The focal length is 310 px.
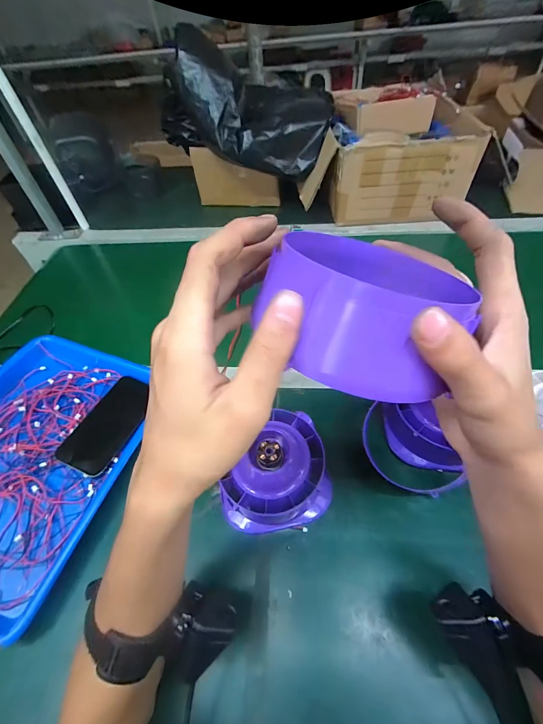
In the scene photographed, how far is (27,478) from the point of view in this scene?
0.394m

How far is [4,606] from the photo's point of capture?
32.8cm

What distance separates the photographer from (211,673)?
301 mm

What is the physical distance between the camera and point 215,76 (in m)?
0.612

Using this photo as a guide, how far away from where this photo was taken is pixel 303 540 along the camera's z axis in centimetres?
36.1

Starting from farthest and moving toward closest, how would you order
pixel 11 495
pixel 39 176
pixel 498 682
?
pixel 39 176 > pixel 11 495 > pixel 498 682

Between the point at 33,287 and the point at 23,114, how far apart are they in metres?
0.346

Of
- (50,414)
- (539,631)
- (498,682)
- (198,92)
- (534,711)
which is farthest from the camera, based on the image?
(198,92)

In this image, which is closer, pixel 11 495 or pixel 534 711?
pixel 534 711

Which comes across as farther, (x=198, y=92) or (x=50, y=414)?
(x=198, y=92)

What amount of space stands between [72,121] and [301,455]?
3.457ft

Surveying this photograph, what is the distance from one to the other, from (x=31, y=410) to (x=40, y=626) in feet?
0.838

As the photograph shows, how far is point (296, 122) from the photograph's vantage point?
656mm

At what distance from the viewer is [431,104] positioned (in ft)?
2.284

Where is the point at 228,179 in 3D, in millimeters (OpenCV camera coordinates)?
(-108, -465, 799)

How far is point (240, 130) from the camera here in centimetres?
64.9

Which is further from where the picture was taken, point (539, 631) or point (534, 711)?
point (534, 711)

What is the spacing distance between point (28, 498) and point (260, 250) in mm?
422

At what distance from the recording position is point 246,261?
180mm

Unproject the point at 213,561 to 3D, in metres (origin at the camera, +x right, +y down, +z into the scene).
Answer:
(-0.065, 0.225, 0.354)

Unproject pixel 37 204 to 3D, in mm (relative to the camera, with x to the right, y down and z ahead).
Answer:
(-559, -377, 752)

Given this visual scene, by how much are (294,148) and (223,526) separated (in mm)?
737
